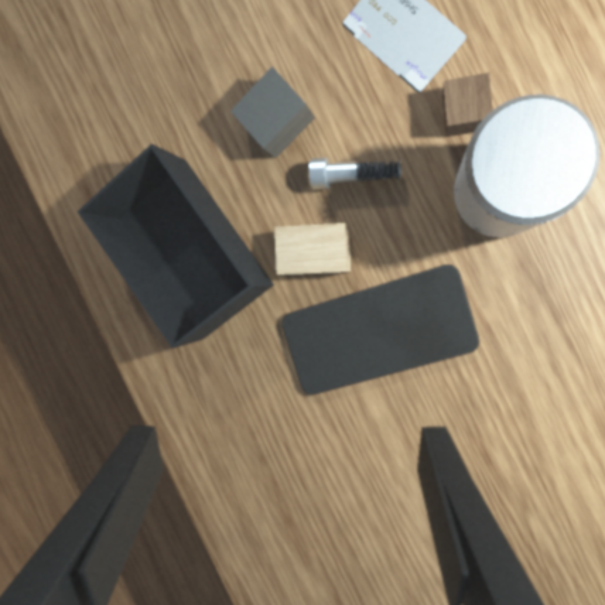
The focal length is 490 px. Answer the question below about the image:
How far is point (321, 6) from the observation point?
1.358 feet

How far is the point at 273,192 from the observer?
433mm

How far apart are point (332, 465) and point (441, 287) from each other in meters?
0.18

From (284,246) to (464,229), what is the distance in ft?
0.48

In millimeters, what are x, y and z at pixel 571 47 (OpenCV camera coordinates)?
(204, -192, 371)

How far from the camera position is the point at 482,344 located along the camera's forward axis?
39.7 centimetres

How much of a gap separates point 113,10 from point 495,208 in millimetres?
388

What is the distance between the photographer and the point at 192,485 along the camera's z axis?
18.43 inches

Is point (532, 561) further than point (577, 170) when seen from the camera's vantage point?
Yes

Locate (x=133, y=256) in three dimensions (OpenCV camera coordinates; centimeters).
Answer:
(-14.8, -4.0, 44.1)

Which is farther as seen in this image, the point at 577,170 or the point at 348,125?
the point at 348,125

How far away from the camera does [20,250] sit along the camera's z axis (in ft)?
2.71

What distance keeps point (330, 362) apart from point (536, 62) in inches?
11.25

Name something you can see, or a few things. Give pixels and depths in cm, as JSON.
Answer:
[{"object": "bin", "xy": [174, 246], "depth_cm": 45.5}, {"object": "card", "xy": [403, 30], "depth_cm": 39.9}, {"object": "block", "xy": [313, 249], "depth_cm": 40.1}, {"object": "phone", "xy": [382, 330], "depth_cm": 40.8}, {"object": "bolt", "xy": [349, 171], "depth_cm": 39.6}, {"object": "can", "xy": [526, 166], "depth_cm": 28.2}]

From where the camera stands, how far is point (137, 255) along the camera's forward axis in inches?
17.68

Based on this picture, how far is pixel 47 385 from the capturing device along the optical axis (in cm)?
74.1

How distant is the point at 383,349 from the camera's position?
0.41 meters
